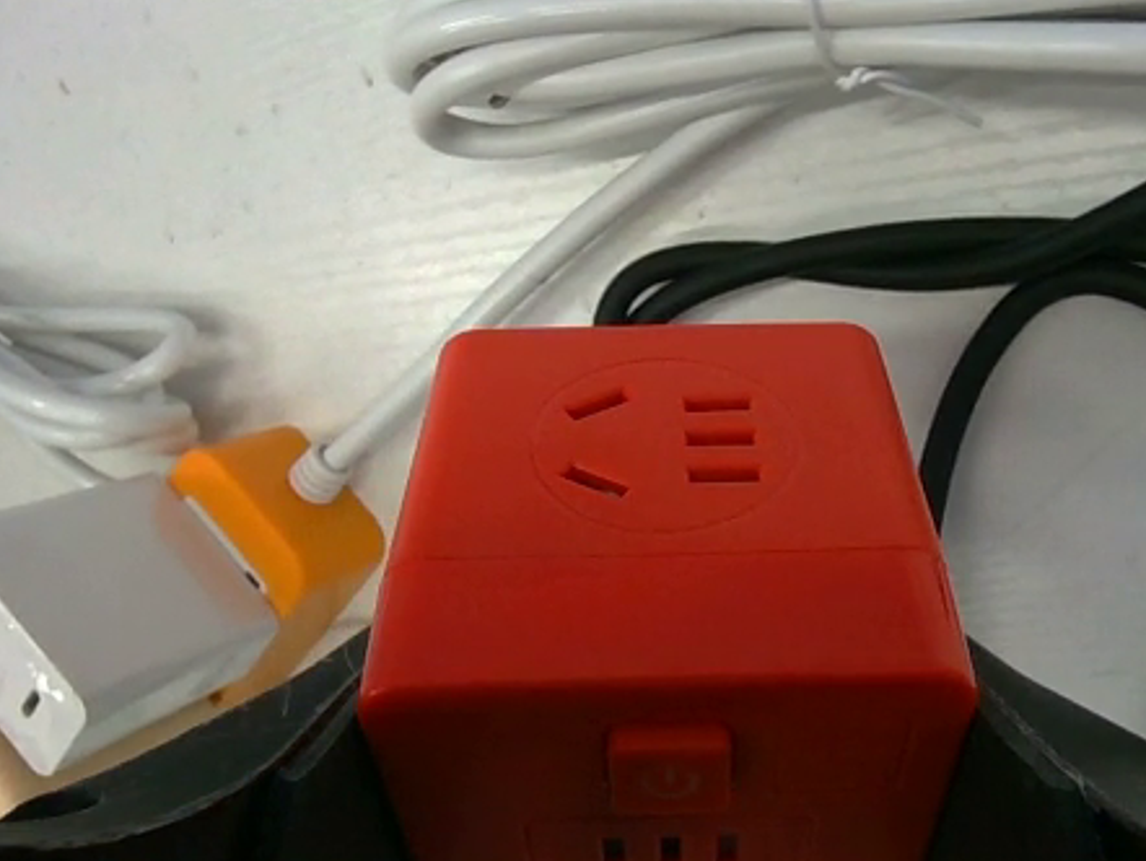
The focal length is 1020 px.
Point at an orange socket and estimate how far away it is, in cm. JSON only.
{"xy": [309, 556], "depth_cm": 25.5}
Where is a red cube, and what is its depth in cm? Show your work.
Pixel: (667, 706)
Edge pixels: (372, 646), (961, 633)
Size in the image = sqrt((961 - 372)^2 + (646 - 633)^2) = 589 px
Physical size: about 5.7 cm
Distance from the camera = focal length * physical size / size in the image = 1020 * 5.7 / 589 = 9.9 cm
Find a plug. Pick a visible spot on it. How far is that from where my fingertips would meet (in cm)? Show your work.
Where the fingertips would meet: pixel (669, 619), depth: about 14.9 cm
Plug: pixel (92, 610), depth: about 22.2 cm
Ahead = object depth - fingertip depth = 22.2 - 14.9 = 7.3 cm
Right of the fingertips: about -12.7 cm
Down from the fingertips: about 0.7 cm
Distance = sqrt(ahead^2 + right^2 + down^2) = sqrt(7.3^2 + (-12.7)^2 + 0.7^2) = 14.7 cm
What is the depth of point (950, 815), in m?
0.11
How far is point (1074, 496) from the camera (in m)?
0.20
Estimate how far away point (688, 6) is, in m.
0.17
